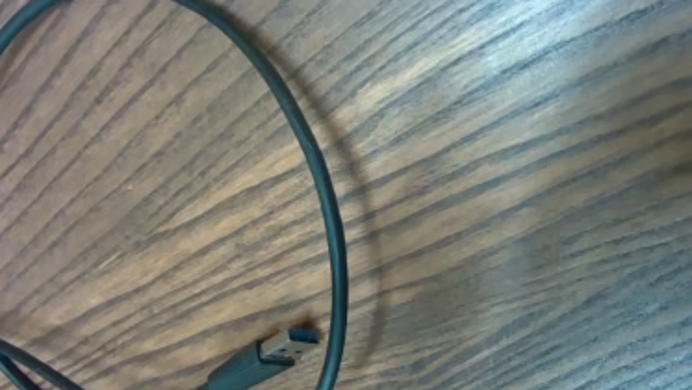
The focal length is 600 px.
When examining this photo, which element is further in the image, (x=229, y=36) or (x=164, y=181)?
(x=164, y=181)

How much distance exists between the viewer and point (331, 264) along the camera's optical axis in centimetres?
17.0

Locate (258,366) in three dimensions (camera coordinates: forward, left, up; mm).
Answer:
(192, 27, -54)

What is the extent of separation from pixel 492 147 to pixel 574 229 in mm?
29

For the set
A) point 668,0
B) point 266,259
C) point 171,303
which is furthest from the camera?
point 171,303

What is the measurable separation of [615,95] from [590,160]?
1.6 centimetres

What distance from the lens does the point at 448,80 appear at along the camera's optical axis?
5.87 inches

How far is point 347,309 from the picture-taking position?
172 millimetres

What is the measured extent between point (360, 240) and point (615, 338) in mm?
73

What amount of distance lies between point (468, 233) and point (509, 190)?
16 mm

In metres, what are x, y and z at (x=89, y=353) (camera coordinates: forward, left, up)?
(0.235, 0.093, -0.059)

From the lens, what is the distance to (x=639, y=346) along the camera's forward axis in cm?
14.2

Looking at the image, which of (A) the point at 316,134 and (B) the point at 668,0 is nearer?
(B) the point at 668,0

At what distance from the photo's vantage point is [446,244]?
0.160 meters

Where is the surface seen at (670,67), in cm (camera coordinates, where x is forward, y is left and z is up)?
(12.5, -7.2, 2.8)

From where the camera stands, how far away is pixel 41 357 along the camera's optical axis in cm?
24.7

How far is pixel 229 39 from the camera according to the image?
0.175 m

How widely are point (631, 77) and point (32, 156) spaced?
0.193m

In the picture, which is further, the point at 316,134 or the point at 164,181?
the point at 164,181

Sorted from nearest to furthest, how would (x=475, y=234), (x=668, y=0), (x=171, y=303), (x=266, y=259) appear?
(x=668, y=0), (x=475, y=234), (x=266, y=259), (x=171, y=303)

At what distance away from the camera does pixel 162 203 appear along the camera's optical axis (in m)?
0.201

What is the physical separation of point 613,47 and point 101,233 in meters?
0.172

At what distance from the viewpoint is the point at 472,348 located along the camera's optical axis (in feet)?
0.536
